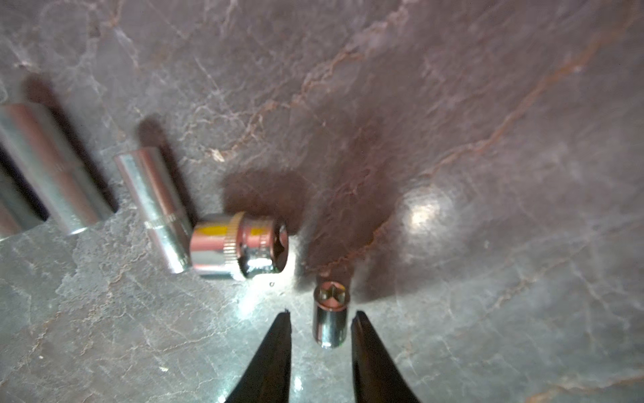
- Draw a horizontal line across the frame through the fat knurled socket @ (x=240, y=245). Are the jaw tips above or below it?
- Below.
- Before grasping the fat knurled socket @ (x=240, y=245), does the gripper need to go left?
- Yes.
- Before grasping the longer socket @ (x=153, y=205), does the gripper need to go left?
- Yes.
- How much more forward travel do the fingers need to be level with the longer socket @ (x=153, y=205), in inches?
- 0.5 in.
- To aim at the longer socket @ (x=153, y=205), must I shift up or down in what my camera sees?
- Up.
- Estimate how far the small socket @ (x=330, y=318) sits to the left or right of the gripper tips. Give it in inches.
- 0.2 in to the right.
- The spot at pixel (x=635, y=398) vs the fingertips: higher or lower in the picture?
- Lower.
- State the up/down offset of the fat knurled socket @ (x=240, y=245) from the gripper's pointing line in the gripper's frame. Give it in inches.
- 1.6 in up.
